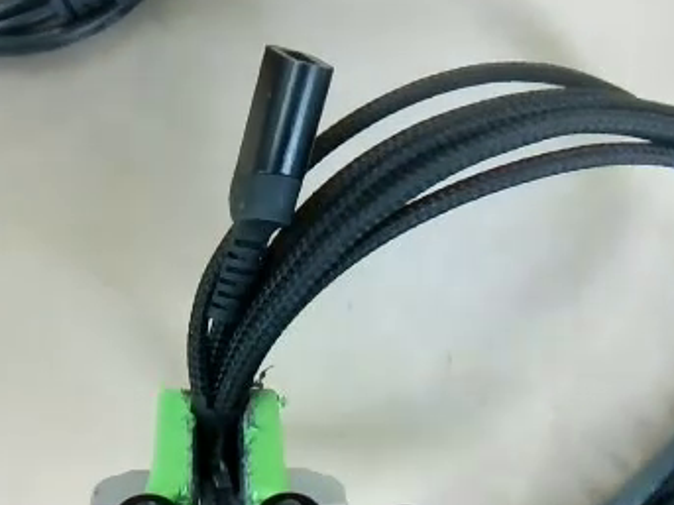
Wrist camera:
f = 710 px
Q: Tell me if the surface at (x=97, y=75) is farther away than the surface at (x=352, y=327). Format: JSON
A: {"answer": false}
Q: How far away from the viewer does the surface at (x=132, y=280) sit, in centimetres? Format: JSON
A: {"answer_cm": 21.6}
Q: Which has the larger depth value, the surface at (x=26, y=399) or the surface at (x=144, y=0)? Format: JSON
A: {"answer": "surface at (x=26, y=399)"}
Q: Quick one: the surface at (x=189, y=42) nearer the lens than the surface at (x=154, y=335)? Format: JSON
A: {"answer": true}
